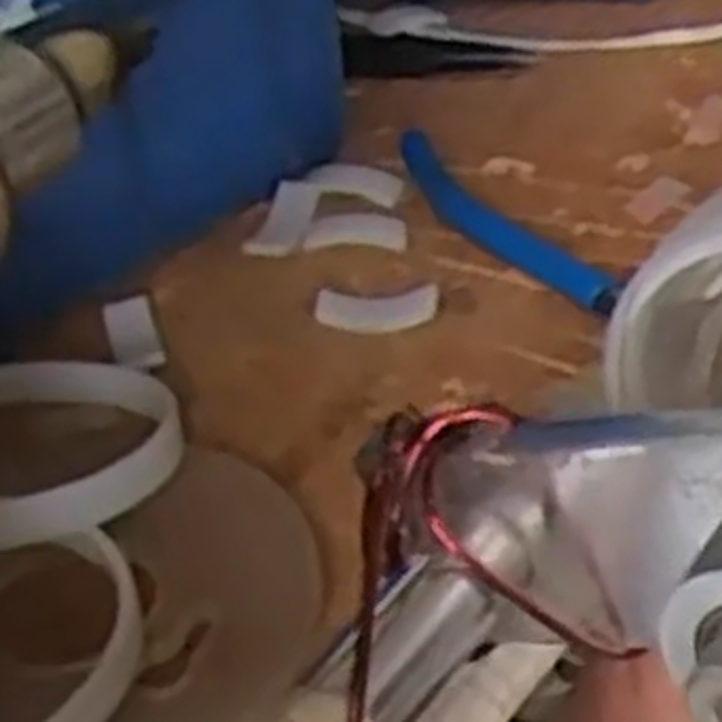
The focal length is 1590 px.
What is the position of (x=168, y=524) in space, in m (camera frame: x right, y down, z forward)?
(-0.044, 0.037, 0.369)

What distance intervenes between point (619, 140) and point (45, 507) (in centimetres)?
23.4

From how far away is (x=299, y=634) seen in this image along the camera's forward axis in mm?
344

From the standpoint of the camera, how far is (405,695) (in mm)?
271

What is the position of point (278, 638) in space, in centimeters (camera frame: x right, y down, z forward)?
(-1.8, 6.0, 34.3)

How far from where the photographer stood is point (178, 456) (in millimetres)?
374

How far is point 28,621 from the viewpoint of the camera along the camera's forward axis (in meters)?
0.349

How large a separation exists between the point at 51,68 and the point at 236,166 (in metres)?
0.170

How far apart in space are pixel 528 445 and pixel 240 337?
0.536ft

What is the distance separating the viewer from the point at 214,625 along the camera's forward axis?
345 mm

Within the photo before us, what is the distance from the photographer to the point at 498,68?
0.549 m

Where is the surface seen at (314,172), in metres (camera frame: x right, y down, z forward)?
(-0.014, -0.057, 0.492)

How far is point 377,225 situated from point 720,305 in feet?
0.700

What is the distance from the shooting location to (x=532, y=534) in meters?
0.288

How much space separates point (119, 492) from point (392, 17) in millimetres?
276

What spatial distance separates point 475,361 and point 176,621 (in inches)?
4.50

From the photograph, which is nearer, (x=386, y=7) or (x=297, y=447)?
(x=297, y=447)

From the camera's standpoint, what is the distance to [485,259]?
452mm

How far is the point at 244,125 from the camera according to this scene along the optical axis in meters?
0.472
